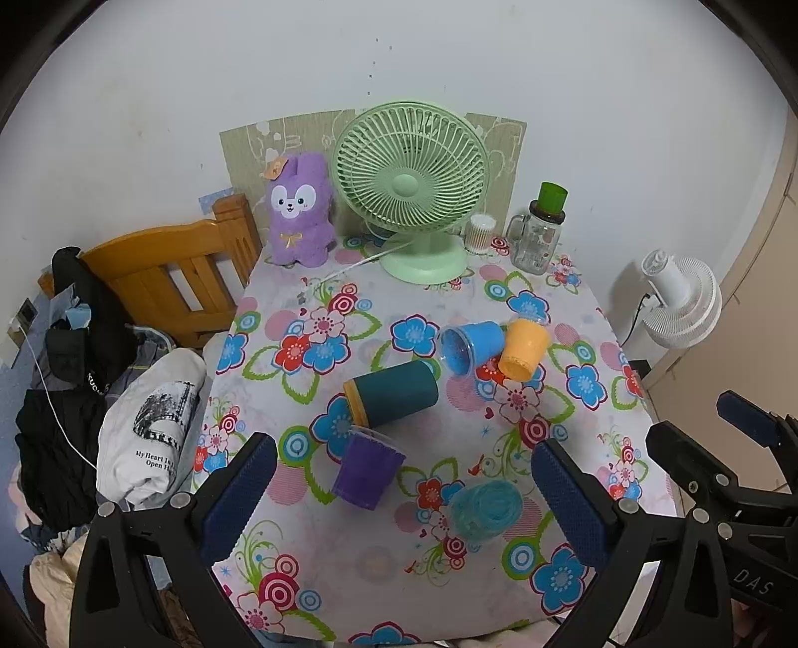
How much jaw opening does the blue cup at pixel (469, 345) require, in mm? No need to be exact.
About 60 millimetres
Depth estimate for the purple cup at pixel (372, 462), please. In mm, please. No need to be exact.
About 300 millimetres
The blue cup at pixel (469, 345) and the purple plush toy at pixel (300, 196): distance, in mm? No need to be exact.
About 398 millimetres
